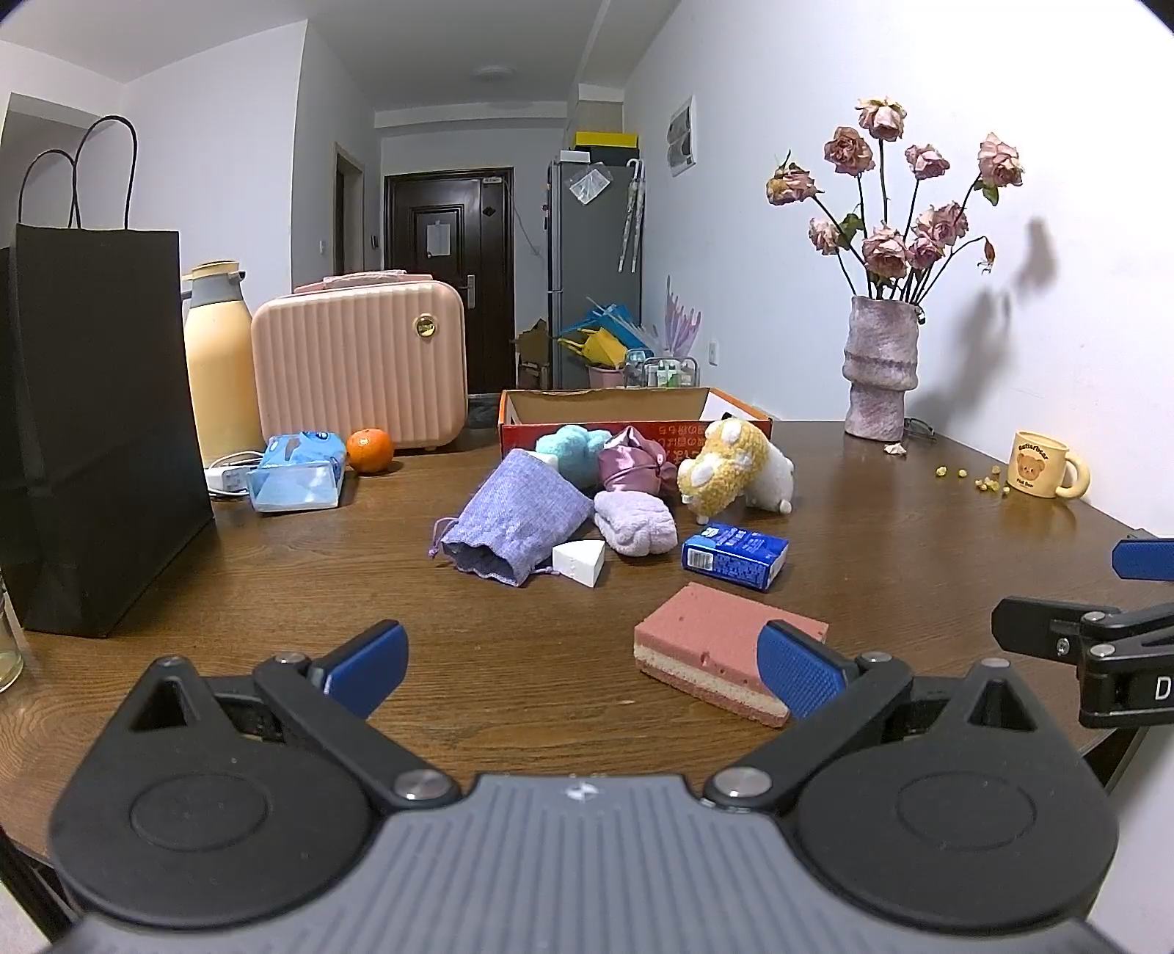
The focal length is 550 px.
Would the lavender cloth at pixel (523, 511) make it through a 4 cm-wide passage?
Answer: no
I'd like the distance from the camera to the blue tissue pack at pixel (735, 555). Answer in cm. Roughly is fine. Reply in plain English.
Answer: The camera sees the blue tissue pack at pixel (735, 555) at a depth of 41 cm.
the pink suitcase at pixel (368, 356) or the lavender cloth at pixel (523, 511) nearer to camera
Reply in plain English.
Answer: For the pink suitcase at pixel (368, 356) versus the lavender cloth at pixel (523, 511), closer to the camera is the lavender cloth.
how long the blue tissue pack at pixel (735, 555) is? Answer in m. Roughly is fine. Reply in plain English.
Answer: The length of the blue tissue pack at pixel (735, 555) is about 0.08 m.
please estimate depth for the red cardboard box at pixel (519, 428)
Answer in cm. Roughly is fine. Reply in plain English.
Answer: The estimated depth of the red cardboard box at pixel (519, 428) from the camera is 60 cm.
